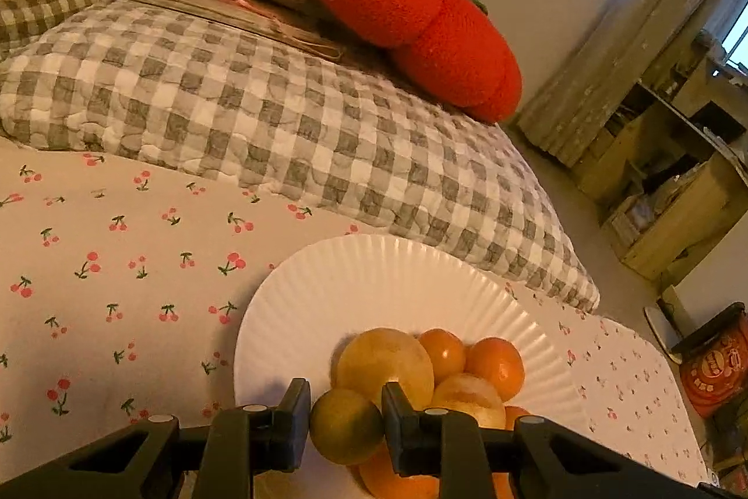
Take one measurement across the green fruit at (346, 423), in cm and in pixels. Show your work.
Real size ≈ 2.7 cm
Endpoints: (346, 389), (346, 466)
Size in the image = 466 - 389 = 77 px
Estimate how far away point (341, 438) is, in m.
0.137
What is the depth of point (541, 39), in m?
1.775
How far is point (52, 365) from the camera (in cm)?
16.7
